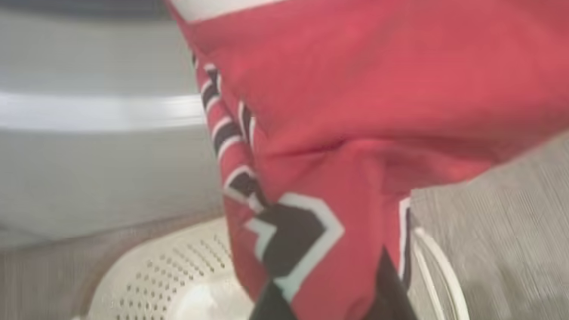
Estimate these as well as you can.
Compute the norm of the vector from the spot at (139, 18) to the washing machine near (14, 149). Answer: Somewhere around 13.2 centimeters.
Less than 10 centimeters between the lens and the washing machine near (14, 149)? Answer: no
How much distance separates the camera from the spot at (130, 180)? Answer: I'd say 34.1 centimeters.
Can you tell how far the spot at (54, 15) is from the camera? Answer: About 20.7 centimeters.
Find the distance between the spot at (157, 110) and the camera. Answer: Estimated at 27.5 centimeters.
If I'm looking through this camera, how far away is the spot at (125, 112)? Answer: The camera is 27.1 centimeters from the spot at (125, 112).
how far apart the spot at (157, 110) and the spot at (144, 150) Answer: It's about 4.1 centimeters.
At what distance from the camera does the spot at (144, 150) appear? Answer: Its depth is about 30.0 centimeters.
